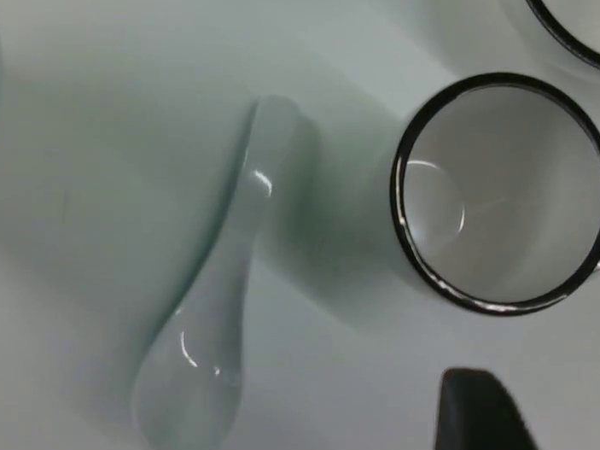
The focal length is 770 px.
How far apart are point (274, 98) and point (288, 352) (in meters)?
0.104

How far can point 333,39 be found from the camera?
32.6 centimetres

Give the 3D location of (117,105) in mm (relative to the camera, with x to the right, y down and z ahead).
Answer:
(-72, -47, 305)

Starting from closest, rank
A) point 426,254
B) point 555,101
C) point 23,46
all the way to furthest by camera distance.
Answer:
point 555,101, point 23,46, point 426,254

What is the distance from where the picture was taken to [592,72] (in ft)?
0.981

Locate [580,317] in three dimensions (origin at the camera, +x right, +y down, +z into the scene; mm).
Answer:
(123, 41, 345)

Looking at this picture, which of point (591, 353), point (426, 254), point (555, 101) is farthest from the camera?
point (591, 353)

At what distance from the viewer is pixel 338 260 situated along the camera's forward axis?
32.2 centimetres

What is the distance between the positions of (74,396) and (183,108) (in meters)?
0.120

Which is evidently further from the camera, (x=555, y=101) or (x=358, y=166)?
(x=358, y=166)

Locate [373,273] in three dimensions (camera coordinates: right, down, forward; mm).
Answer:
(31, 20, 325)

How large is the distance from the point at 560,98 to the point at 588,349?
0.443 ft

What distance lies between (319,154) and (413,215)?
1.82 inches

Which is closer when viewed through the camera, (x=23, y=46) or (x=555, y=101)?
(x=555, y=101)

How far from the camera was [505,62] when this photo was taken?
0.343 m

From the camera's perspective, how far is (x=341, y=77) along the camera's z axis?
12.83 inches

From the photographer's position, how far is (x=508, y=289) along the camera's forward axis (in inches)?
10.69

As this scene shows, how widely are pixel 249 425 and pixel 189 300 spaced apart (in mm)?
56

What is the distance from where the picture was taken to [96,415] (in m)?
0.297

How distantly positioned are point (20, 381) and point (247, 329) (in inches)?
3.49

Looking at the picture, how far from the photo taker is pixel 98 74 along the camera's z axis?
30.3cm

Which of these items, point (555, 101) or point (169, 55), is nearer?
point (555, 101)

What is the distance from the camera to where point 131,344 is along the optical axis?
0.301 metres
